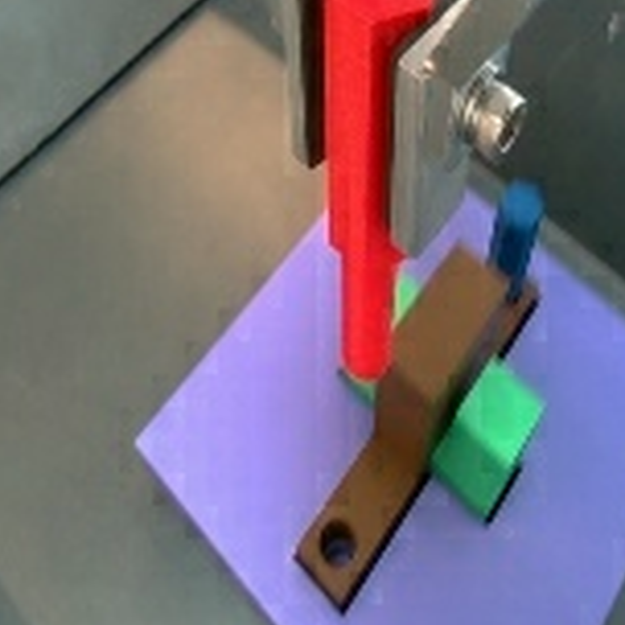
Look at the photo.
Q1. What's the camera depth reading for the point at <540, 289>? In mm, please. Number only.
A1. 381

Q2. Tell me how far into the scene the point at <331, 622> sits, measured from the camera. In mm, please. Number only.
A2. 313

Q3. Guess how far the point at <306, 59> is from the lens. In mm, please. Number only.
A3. 138

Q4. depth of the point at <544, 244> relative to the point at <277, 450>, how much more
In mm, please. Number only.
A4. 111

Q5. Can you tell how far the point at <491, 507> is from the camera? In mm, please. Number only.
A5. 324

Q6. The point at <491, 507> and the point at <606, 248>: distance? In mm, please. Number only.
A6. 196

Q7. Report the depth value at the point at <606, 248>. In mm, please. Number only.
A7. 440

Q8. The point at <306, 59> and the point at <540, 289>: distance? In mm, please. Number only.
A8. 282

